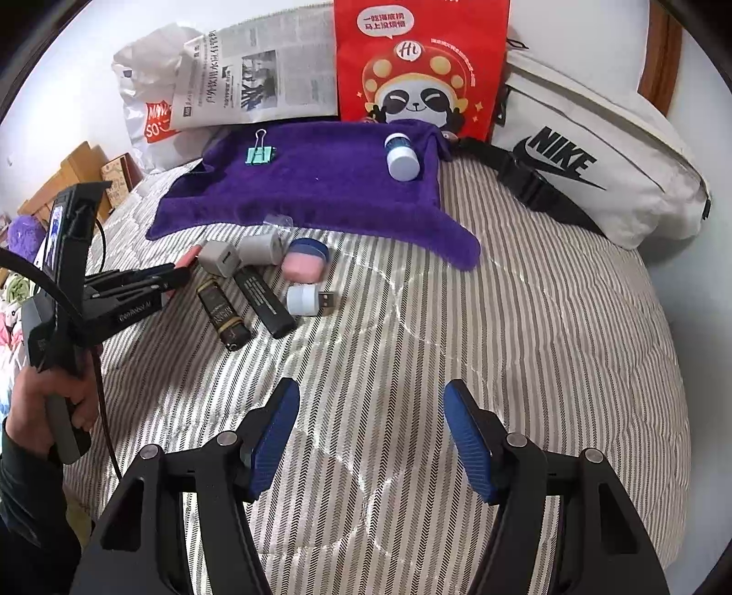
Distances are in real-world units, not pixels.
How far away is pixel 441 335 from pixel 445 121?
1.069 feet

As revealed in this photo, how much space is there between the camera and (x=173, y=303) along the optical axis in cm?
22.3

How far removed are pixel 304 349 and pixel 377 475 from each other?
0.10m

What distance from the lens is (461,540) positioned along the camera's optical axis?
124mm

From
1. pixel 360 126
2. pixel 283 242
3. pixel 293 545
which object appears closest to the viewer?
pixel 293 545

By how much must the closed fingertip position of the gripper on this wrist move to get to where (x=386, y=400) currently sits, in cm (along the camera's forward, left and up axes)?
(4.8, -0.9, -2.2)

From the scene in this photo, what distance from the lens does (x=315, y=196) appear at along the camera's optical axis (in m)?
0.24

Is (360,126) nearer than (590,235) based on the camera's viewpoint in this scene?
No

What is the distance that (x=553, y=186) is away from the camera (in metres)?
0.26

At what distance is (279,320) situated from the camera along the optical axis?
0.660 feet

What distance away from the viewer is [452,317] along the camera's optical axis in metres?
0.21

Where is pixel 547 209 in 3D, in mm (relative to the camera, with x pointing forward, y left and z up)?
(285, -220, 126)

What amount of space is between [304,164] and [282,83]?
0.16 meters

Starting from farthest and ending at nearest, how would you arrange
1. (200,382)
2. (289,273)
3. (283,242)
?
1. (283,242)
2. (289,273)
3. (200,382)

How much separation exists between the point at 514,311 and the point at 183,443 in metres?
0.28

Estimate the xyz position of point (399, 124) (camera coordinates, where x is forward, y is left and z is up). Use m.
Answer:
(0.338, -0.040, 0.267)

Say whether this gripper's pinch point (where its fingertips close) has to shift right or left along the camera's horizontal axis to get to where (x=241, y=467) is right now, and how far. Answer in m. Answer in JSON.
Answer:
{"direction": "left", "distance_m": 0.038}

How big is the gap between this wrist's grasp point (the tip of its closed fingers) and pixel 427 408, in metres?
0.06

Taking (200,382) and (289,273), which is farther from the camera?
(289,273)

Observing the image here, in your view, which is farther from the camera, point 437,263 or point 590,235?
point 590,235

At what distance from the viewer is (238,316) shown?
0.681 feet

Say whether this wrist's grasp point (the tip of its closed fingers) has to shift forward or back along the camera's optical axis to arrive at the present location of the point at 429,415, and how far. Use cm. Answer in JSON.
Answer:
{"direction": "forward", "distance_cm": 4.2}

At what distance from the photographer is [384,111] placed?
0.33 metres

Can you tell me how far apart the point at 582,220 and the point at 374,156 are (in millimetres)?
291

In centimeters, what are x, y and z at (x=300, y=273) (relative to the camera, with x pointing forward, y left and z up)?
(22.2, 5.8, 3.1)

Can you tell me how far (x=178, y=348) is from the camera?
0.20m

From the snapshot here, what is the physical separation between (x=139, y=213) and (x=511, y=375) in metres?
0.55
